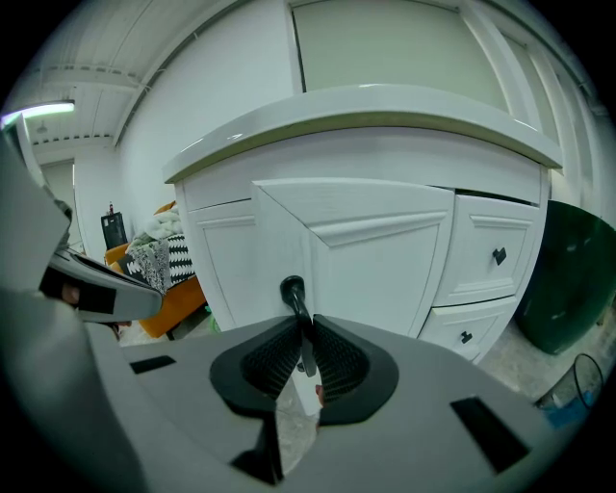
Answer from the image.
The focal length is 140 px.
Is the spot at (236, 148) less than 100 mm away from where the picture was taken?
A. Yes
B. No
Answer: B.
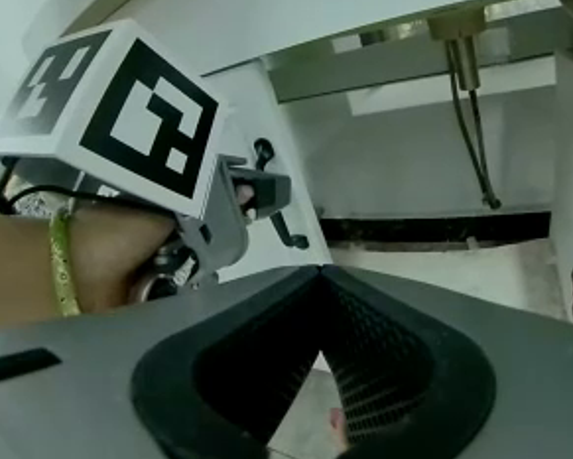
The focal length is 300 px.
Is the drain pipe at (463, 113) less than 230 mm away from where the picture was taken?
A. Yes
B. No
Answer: B.
